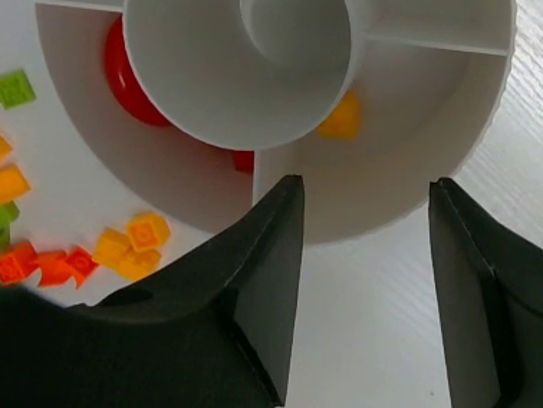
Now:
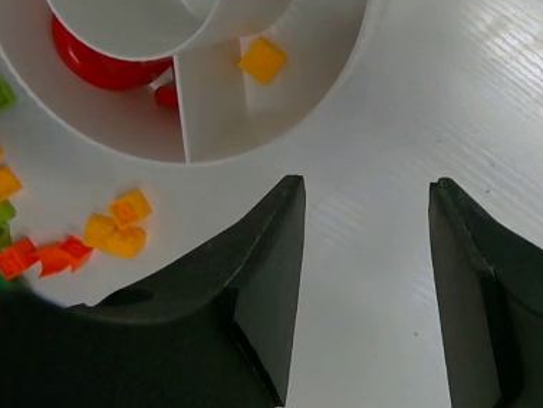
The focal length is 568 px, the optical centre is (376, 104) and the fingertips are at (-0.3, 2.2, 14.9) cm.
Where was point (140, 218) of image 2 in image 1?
[159, 242]
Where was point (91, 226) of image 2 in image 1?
[103, 243]
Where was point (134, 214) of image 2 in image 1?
[152, 238]
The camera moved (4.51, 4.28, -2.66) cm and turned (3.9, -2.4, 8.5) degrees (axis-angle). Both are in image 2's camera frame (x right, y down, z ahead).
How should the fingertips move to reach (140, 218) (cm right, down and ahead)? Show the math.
Match in image 1: (159, 242)
Lens distortion: small
Without the rotation = (159, 242) rotated by (-3.9, 2.4, -8.5) degrees = (207, 311)
Shift in y = 311 - 218 = 93 px
Pixels from centre = 311 - 104 = 207 px
Depth = (focal length * move down - pixels from centre * move ahead) / shift = (568 * 4.28 - 207 * (-2.66)) / 93 = (2431.04 - (-550.62)) / 93 = 2981.66 / 93 = 32.1 cm
Right of the camera = (x - centre x) * depth / focal length = (140 - 376) * 32.1 / 568 = -13.3 cm
Down from the camera = (y - centre y) * depth / focal length = (218 - 104) * 32.1 / 568 = 6.4 cm
Offset = (right, down, depth) - fingertips = (-13.3, 6.4, 32.1) - (-0.3, 2.2, 14.9) = (-13.0, 4.2, 17.2) cm
Would the fingertips close on that exact spot? no
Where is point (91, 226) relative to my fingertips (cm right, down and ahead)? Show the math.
Match in image 1: (103, 243)
Lens distortion: small
Without the rotation = (103, 243) rotated by (-3.9, 2.4, -8.5) degrees = (152, 319)
Shift in y = 319 - 226 = 93 px
Pixels from centre = 319 - 104 = 215 px
Depth = (focal length * move down - pixels from centre * move ahead) / shift = (568 * 4.28 - 215 * (-2.66)) / 93 = (2431.04 - (-571.9)) / 93 = 3002.94 / 93 = 32.3 cm
Right of the camera: about -16.4 cm
Down from the camera: about 7.0 cm
Offset = (right, down, depth) - fingertips = (-16.4, 7.0, 32.3) - (-0.3, 2.2, 14.9) = (-16.1, 4.8, 17.4) cm
Would the fingertips close on that exact spot? no
